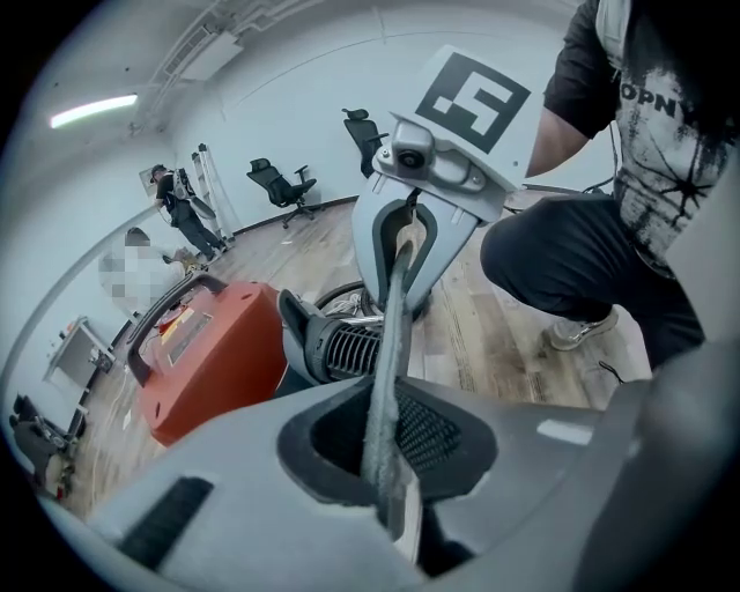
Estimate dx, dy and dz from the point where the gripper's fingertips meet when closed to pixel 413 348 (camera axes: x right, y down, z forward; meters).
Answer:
(0.110, 0.126, 0.432)

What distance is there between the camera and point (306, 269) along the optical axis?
1.090 m

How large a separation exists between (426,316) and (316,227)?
1.647 meters

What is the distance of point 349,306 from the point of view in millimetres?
711

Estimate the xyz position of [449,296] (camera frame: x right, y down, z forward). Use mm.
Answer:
(292, 13, 673)

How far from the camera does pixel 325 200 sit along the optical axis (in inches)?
96.47

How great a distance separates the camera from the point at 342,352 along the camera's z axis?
0.438 feet

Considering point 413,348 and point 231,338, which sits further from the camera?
point 413,348

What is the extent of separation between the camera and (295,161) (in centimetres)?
205.0

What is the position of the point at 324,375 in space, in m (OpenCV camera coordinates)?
(-0.044, 0.068, 0.134)

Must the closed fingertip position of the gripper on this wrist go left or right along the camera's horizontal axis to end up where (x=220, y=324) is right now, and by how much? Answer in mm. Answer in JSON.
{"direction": "left", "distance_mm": 132}

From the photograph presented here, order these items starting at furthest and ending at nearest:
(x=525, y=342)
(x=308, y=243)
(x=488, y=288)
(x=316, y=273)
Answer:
(x=308, y=243) > (x=316, y=273) > (x=488, y=288) > (x=525, y=342)

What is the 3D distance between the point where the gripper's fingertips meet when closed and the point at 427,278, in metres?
0.070

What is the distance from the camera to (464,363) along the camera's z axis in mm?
464

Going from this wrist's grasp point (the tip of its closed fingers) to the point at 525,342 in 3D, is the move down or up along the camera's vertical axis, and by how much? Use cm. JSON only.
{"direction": "down", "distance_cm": 10.6}

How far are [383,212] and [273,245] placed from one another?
77.32 inches

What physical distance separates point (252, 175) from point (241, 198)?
3.407ft

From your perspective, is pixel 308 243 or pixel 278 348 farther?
pixel 308 243

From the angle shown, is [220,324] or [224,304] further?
[224,304]

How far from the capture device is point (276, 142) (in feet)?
6.081

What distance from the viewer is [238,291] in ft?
0.491

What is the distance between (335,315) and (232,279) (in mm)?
1301

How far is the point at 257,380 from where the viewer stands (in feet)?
0.382

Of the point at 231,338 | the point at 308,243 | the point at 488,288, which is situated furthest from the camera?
the point at 308,243

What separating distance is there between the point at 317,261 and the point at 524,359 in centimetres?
119.4

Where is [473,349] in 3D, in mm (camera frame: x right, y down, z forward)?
(300, 176, 487)

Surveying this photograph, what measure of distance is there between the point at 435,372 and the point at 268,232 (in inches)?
105.71
